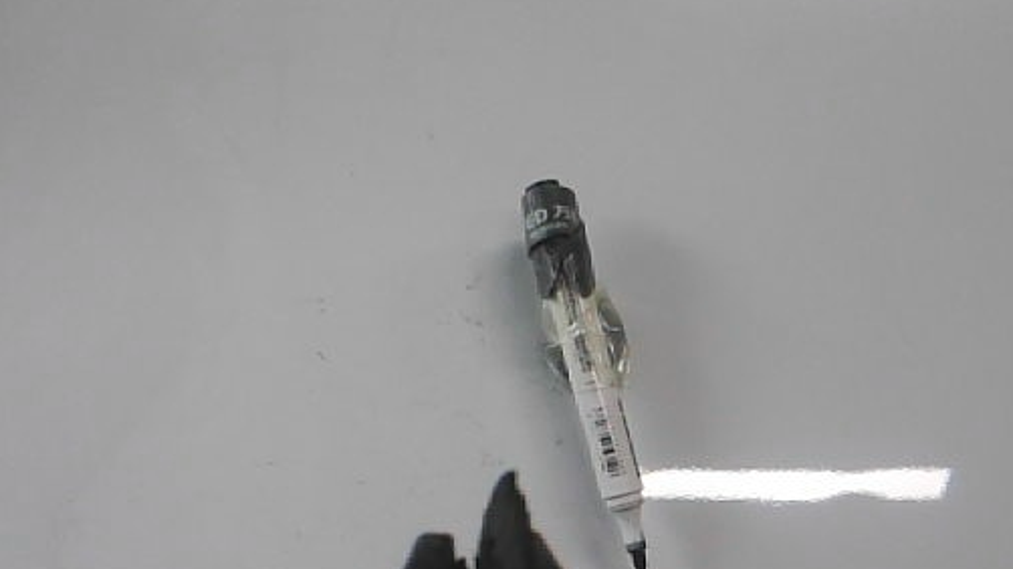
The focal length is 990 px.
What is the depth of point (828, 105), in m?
0.37
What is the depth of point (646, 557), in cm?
34.9
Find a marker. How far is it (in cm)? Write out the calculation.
Pixel: (588, 352)
Edge pixels: (553, 180), (627, 550)
Size in the image = √((627 − 553)² + (550 − 180)²) = 377 px
True size ≈ 12.9 cm
Distance from the camera = focal length × true size / size in the image = 990 × 12.9 / 377 = 33.9 cm
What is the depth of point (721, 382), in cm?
35.8
